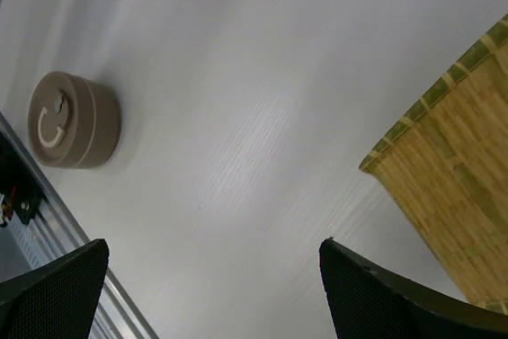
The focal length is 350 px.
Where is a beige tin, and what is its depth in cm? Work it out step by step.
Location: (73, 120)
Endpoints: (70, 167), (78, 76)
Apparent span = √((78 − 70)² + (167 − 76)²) = 91 px
Real span ≈ 10.8 cm
Distance = focal length × real span ÷ apparent span = 350 × 10.8 ÷ 91 = 41.5 cm
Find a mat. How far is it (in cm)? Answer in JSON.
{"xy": [445, 196], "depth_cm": 22.1}
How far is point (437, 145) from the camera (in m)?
0.223
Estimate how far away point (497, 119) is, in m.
0.211
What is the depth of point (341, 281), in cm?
12.6
